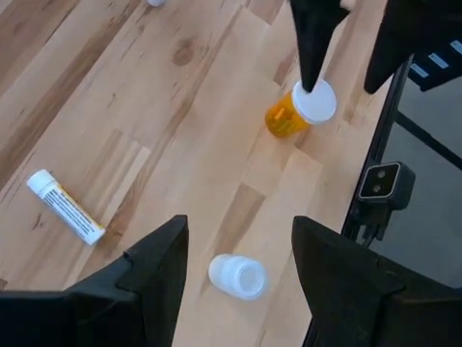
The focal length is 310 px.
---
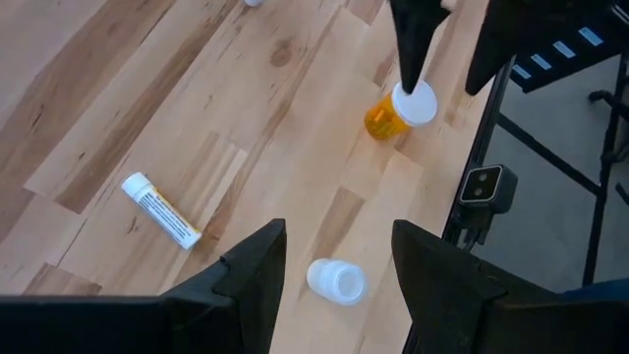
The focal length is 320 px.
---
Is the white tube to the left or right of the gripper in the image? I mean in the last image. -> Left
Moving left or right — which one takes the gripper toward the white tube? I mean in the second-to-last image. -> Left
